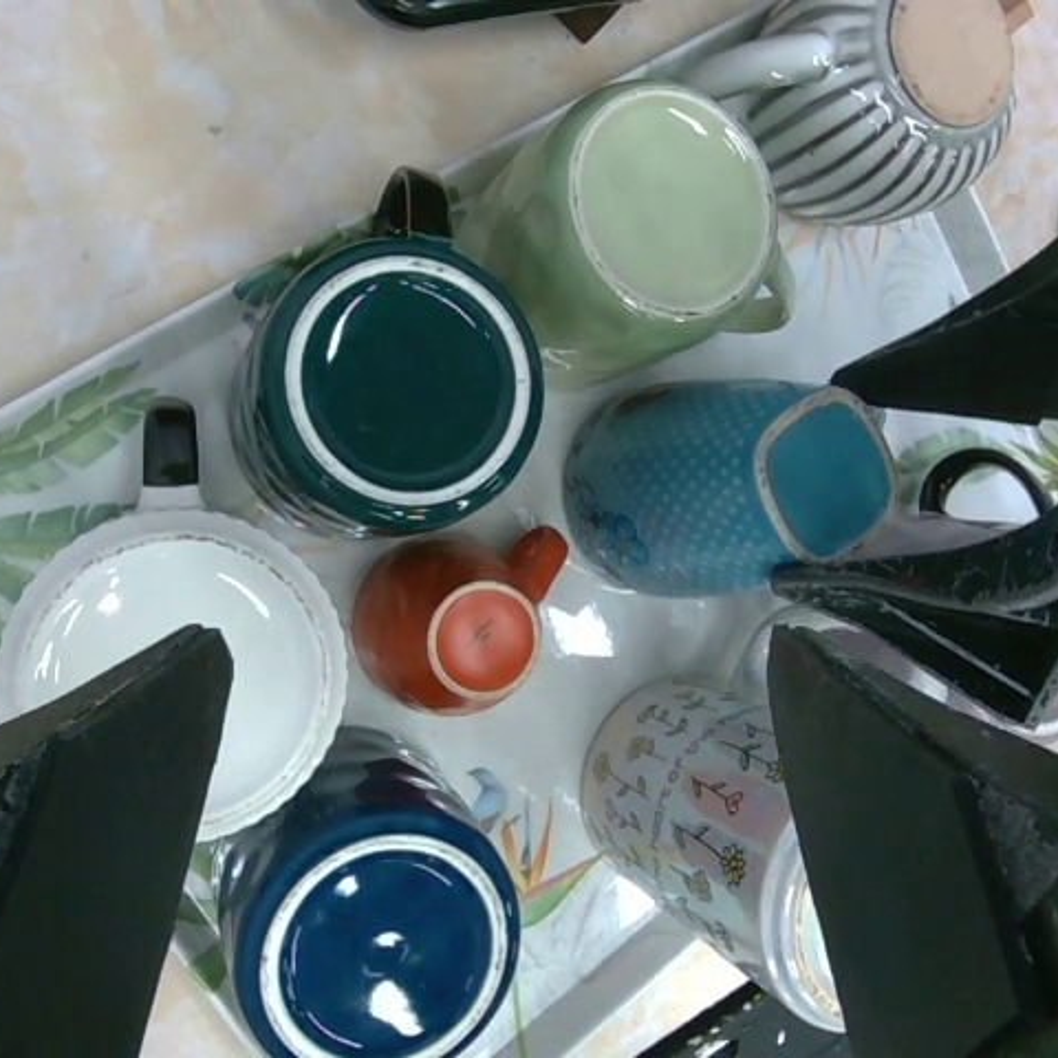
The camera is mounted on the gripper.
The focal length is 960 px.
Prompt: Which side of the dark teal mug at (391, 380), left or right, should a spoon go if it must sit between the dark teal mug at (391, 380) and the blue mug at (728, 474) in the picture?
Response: right

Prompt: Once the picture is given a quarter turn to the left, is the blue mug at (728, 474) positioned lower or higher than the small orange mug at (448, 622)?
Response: higher

